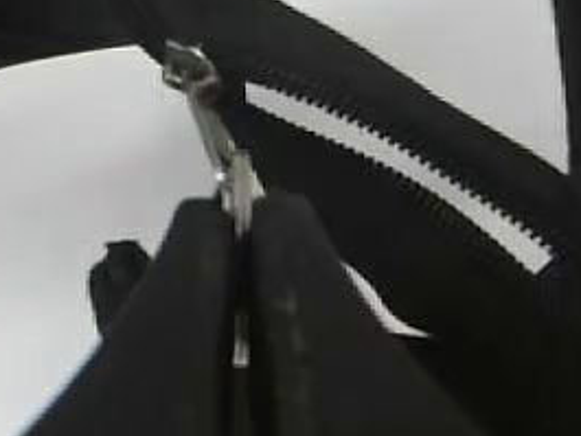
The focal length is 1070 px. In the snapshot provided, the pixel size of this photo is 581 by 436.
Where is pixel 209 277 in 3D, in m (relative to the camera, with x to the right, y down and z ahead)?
(-0.007, 0.005, 0.100)

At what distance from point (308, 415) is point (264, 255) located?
0.088 feet

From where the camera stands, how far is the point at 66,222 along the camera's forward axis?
40.1 cm

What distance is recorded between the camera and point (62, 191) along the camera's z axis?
0.407 meters

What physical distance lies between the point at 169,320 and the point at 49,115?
348 mm

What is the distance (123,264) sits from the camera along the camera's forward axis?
0.172 meters

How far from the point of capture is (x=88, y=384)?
84 millimetres

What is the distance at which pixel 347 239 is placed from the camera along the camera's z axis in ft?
0.523

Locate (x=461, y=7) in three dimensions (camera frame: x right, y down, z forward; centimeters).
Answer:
(6.0, -7.4, 37.4)

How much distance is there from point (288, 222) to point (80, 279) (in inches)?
11.34

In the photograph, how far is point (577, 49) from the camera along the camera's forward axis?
17.5cm

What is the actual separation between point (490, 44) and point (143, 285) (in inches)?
11.16

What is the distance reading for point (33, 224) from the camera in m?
0.407

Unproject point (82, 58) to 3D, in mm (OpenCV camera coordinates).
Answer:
(-85, -65, 432)

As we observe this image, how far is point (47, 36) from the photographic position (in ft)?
0.748

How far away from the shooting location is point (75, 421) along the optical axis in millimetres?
79

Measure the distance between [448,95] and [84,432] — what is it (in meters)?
0.298
